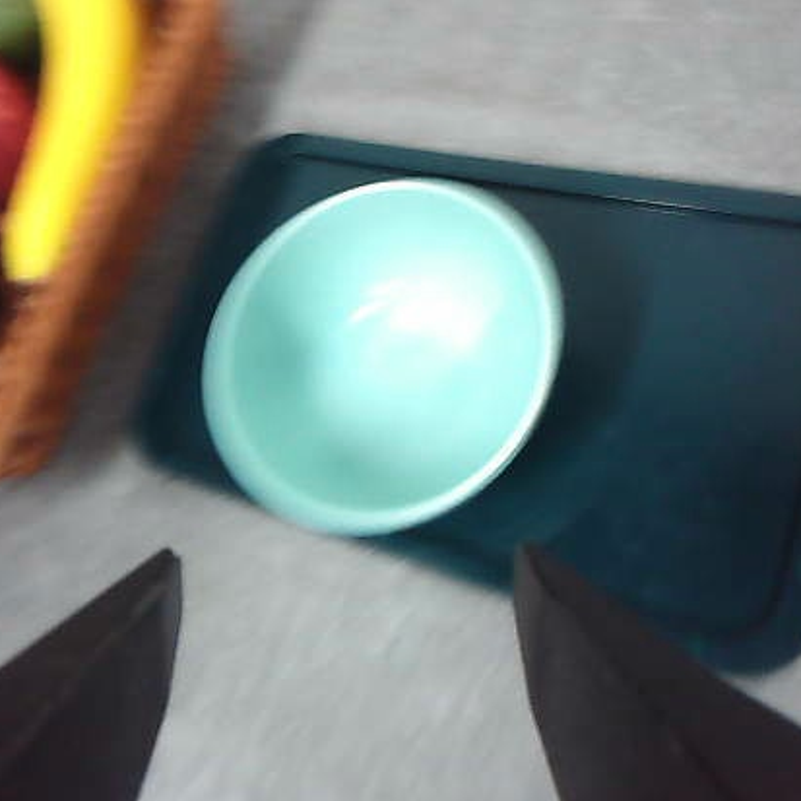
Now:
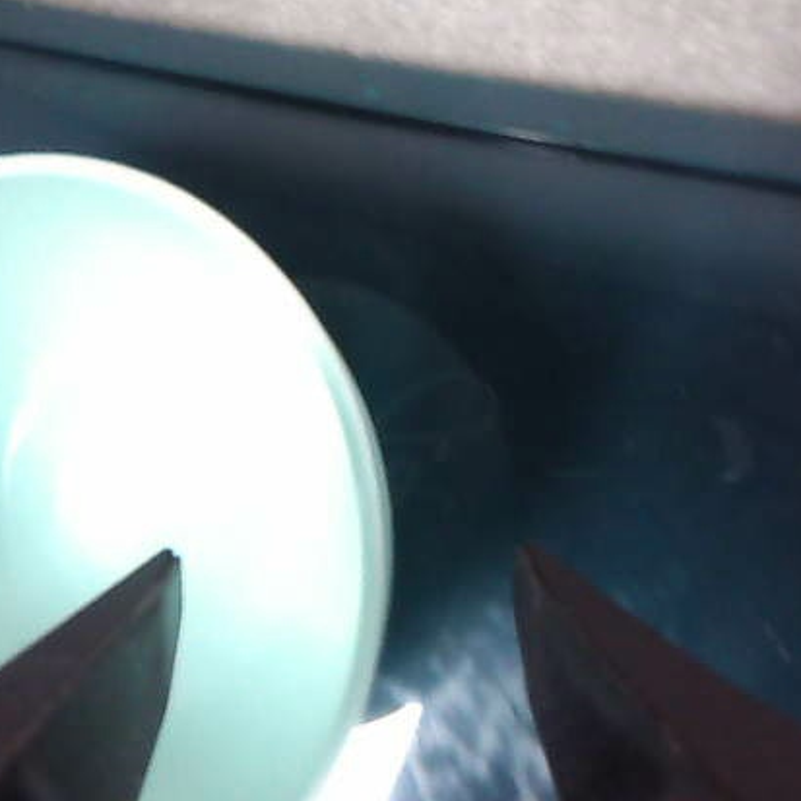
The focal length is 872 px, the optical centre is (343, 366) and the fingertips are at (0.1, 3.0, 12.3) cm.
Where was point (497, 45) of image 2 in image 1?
[600, 159]
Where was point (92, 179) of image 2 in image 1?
[417, 189]
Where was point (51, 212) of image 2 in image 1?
[391, 210]
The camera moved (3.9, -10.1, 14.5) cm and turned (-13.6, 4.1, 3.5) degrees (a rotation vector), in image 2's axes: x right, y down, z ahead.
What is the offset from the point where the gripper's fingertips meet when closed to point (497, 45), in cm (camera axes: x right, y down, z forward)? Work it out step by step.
Match in image 1: (600, 159)
Lens distortion: small
With the camera's turn undone = (600, 159) rotated by (13.6, -4.1, -3.5) degrees = (533, -86)
Parallax in y = -86 − 45 = -131 px
Pixels from centre = -86 − 366 = -452 px
Depth = (focal length × move down − pixels from centre × move ahead) ÷ parallax = (872 × (-10.1) − (-452) × 14.5) ÷ (-131) = (-8807.2 − (-6554)) ÷ (-131) = -2253.2 ÷ (-131) = 17.2 cm
Right of the camera = (x − centre x) × depth ÷ focal length = (497 − 343) × 17.2 ÷ 872 = 3.0 cm
Down from the camera = (y − centre y) × depth ÷ focal length = (45 − 366) × 17.2 ÷ 872 = -6.3 cm
Offset = (right, down, depth) − fingertips = (3.0, -6.3, 17.2) − (0.1, 3.0, 12.3) = (2.9, -9.3, 4.9) cm
Is that point where the fingertips would close? no
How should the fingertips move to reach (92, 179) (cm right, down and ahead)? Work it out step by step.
Match in image 1: (417, 189)
Lens distortion: small
With the camera's turn undone = (417, 189) rotated by (13.6, -4.1, -3.5) degrees = (339, -44)
Parallax in x = 339 − 92 = 247 px
Pixels from centre = 339 − 343 = -4 px
Depth = (focal length × move right − pixels from centre × move ahead) ÷ parallax = (872 × 3.9 − (-4) × 14.5) ÷ 247 = (3400.8 − (-58)) ÷ 247 = 3458.8 ÷ 247 = 14.0 cm
Right of the camera = (x − centre x) × depth ÷ focal length = (92 − 343) × 14.0 ÷ 872 = -4.0 cm
Down from the camera = (y − centre y) × depth ÷ focal length = (179 − 366) × 14.0 ÷ 872 = -3.0 cm
Offset = (right, down, depth) − fingertips = (-4.0, -3.0, 14.0) − (0.1, 3.0, 12.3) = (-4.1, -6.0, 1.7) cm
Is that point where the fingertips would close? no
